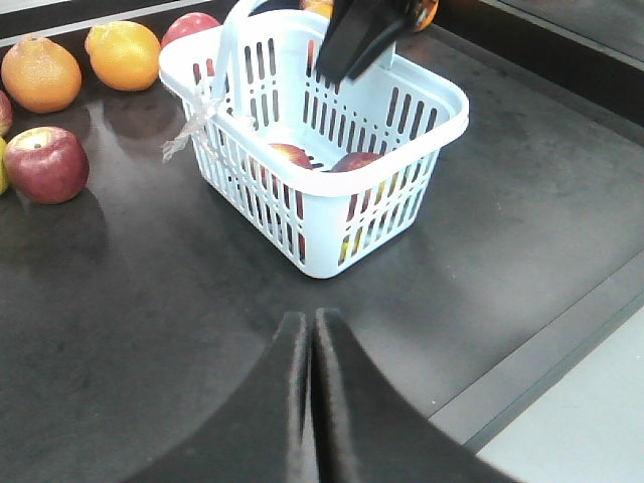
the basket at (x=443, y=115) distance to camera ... 45 centimeters.
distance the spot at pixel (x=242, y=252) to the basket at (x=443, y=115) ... 24 centimeters.
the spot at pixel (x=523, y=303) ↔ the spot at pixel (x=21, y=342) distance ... 45 centimeters.
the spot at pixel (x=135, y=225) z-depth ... 53 centimeters.
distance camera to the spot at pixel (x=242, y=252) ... 50 centimeters.
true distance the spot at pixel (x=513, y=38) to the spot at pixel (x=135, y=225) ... 65 centimeters.
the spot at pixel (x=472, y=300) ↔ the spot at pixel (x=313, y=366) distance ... 40 centimeters.
